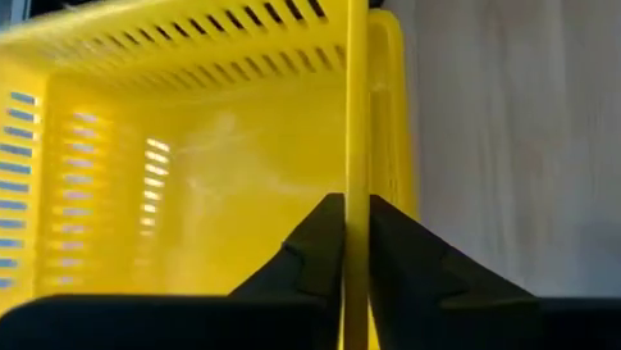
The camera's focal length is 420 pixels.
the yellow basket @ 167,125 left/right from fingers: left: 8.5 cm
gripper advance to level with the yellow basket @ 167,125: 9.2 cm
